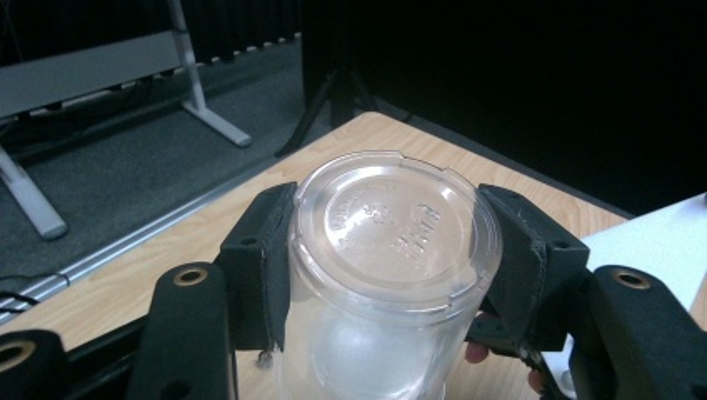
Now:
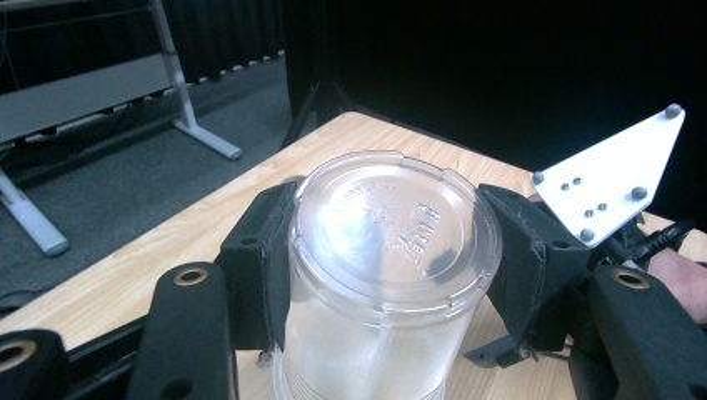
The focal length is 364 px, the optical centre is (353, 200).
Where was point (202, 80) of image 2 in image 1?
[214, 60]
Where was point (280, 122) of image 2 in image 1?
[293, 108]
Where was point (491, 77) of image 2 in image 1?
[524, 77]
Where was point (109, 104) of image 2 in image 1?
[116, 81]
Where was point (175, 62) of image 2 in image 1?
[186, 41]
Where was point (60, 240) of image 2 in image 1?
[59, 224]
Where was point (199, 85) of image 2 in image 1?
[210, 65]
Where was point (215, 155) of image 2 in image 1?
[224, 141]
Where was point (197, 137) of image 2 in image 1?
[206, 121]
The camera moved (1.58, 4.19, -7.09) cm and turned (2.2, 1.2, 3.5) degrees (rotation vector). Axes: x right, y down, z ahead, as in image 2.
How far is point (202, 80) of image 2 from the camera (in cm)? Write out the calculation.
Same point in image 1: (214, 60)
Lens distortion: small
With the camera's turn undone = (214, 60) rotated by (-2.2, -1.2, -3.5) degrees = (199, 84)
Disparity in y = 84 - 80 = 4 px, too small to triangulate
Depth: about 224.3 cm
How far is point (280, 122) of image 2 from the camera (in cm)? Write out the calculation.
Same point in image 1: (293, 108)
Lens distortion: small
With the camera's turn undone = (293, 108) rotated by (-2.2, -1.2, -3.5) degrees = (281, 126)
Disparity in y = 126 - 122 = 4 px, too small to triangulate
Depth: about 189.1 cm
